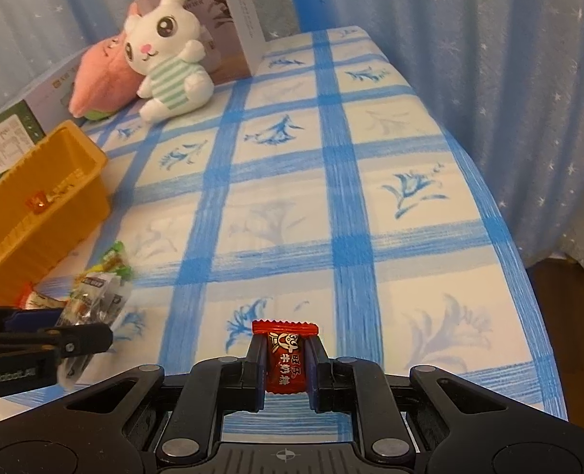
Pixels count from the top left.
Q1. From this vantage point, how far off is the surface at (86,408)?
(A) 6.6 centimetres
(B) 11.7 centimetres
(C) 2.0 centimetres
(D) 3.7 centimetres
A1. A

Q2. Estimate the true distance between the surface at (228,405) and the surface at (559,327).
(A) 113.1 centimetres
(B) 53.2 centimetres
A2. A

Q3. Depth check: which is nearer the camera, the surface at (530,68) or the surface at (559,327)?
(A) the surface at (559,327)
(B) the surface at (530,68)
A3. B

